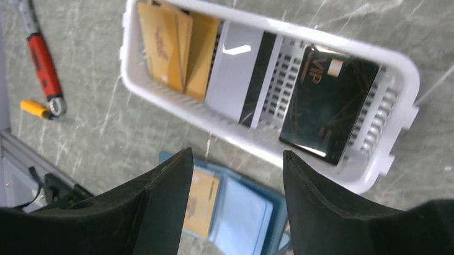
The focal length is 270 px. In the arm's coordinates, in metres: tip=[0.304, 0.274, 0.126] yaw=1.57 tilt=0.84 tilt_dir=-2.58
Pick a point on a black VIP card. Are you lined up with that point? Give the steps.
Black VIP card: pixel (337, 75)
Going straight down, the gripper lands at: (297, 124)
Gap right in the picture ≈ 0.031 m
Gap up in the picture ≈ 0.042 m
Picture right, in the arm's axes = (cos(yaw), sin(yaw)) = (cos(1.57), sin(1.57)) = (0.001, 1.000)
Picture up, in the arm's axes = (-sin(yaw), cos(yaw)) = (-1.000, 0.001)
Move = gap right × picture right + gap up × picture up = 0.031 × (0.001, 1.000) + 0.042 × (-1.000, 0.001) = (-0.042, 0.031) m
Target = tip + move = (0.304, 0.274) + (-0.042, 0.031) = (0.262, 0.305) m
Length of the move = √((-0.042)² + 0.031²) = 0.052 m
Lined up (within 0.02 m)? 0.052 ≥ 0.02, so no
